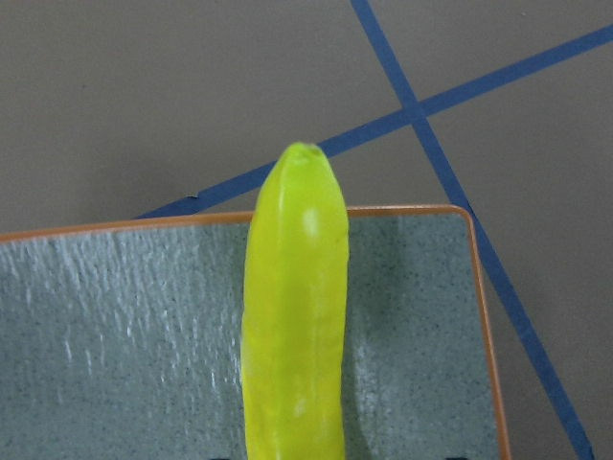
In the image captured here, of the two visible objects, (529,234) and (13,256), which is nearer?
(13,256)

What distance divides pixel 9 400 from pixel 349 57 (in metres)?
0.233

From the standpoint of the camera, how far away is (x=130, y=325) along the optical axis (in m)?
0.167

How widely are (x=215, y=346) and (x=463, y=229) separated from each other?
0.359ft

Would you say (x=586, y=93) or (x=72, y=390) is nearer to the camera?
(x=72, y=390)

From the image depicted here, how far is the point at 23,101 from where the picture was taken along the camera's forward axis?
0.236m

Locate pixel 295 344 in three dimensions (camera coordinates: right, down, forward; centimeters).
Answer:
(-0.4, 3.7, 14.7)

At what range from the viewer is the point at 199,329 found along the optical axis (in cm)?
16.9

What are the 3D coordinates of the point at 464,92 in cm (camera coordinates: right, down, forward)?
(9.4, -8.3, 26.6)

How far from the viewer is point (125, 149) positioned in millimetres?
238

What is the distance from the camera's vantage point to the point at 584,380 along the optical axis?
245 mm

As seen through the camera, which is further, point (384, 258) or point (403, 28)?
point (403, 28)

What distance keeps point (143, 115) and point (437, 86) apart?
0.170 metres

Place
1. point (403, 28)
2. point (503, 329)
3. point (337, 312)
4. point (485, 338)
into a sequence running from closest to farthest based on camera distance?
point (337, 312), point (485, 338), point (503, 329), point (403, 28)

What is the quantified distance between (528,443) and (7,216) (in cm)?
29.7

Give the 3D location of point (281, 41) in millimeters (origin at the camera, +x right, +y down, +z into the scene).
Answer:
(-15, -110, 258)

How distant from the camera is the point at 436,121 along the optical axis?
26.0cm

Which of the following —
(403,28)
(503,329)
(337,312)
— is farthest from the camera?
(403,28)

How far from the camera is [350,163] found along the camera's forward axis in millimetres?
251

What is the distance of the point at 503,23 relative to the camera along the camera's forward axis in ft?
0.905

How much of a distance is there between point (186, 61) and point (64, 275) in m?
0.141

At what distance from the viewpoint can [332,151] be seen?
251 mm

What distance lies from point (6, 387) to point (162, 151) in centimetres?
13.2
